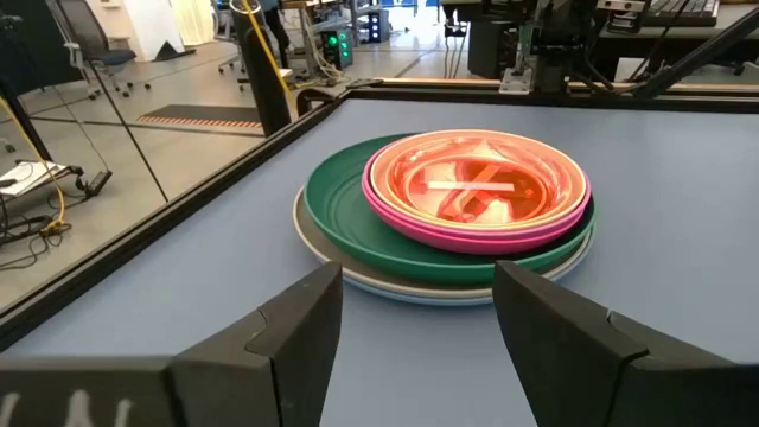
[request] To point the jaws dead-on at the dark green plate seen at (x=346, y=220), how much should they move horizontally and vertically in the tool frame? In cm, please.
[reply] left 4.3 centimeters and down 6.6 centimeters
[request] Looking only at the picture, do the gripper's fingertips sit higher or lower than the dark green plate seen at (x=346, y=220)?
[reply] lower
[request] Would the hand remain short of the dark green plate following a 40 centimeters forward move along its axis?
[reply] nope
